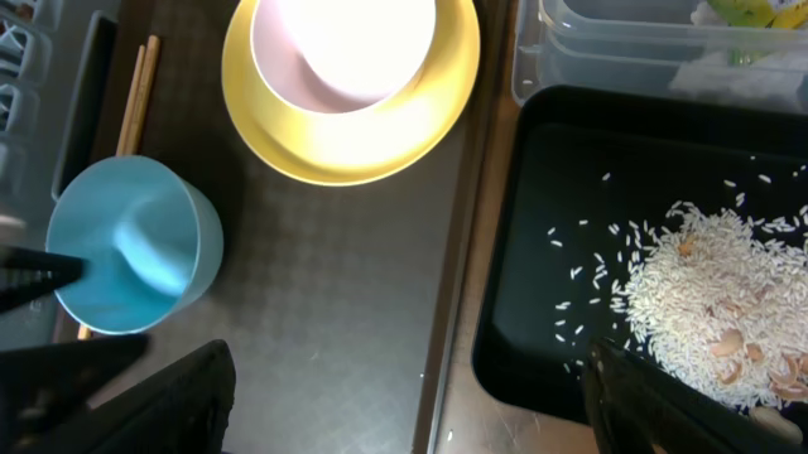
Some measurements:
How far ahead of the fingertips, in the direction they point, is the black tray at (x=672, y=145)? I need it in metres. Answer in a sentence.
Along the tool axis, the black tray at (x=672, y=145) sits beyond the tool tip by 0.188 m.

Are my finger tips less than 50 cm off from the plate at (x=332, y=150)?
yes

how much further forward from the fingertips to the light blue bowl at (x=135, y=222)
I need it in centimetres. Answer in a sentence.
Along the tool axis, the light blue bowl at (x=135, y=222) sits beyond the tool tip by 22.2 cm.

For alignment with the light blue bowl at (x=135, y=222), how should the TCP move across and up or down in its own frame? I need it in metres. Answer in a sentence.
In the tool frame, pointing the fingers straight at the light blue bowl at (x=135, y=222) calls for a shift of 0.212 m left and 0.061 m down.

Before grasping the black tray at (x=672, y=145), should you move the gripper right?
yes

